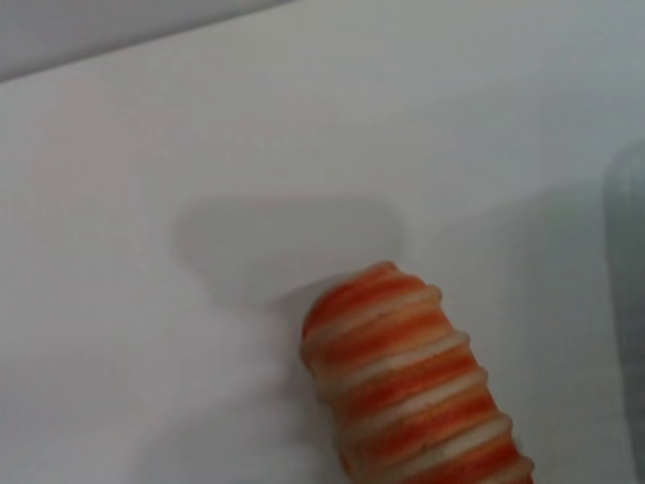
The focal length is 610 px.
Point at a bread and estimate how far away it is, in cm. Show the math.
Location: (413, 383)
Edges: (335, 435), (477, 361)
Span in pixels = sqrt((477 - 335)**2 + (435 - 361)**2) = 160 px
Physical span ~ 5.8 cm
Distance from the camera = focal length * physical span / span in pixels = 610 * 5.8 / 160 = 22.1 cm
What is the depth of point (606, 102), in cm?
30.6
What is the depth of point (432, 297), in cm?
23.4
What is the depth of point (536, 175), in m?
0.290
